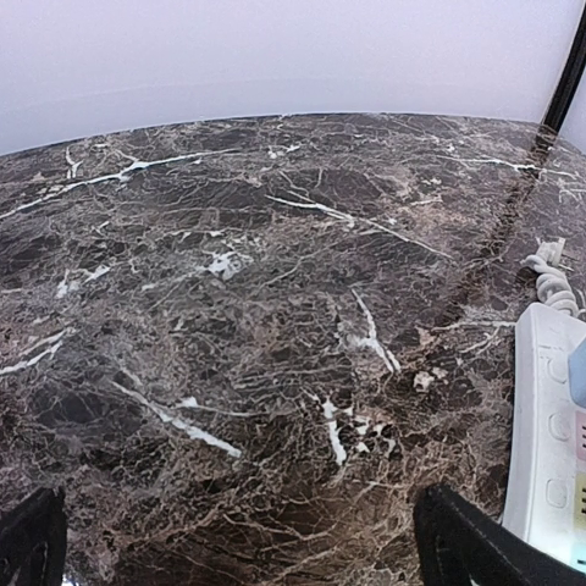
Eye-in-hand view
Would you say the white power strip at (x=554, y=432) is less than 100 millimeters from the gripper's fingertips? True or false?
false

